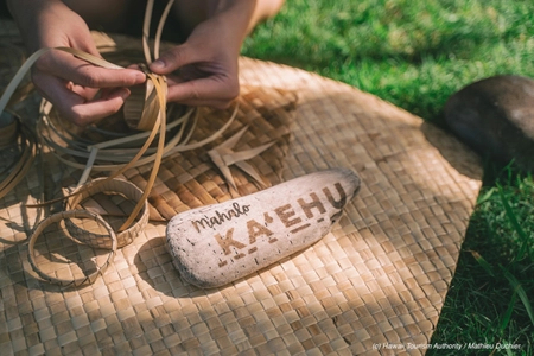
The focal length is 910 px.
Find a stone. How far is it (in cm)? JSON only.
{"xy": [256, 228], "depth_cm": 77.1}
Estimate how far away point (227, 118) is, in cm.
90.9
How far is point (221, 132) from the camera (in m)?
0.880
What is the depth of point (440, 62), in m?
1.089
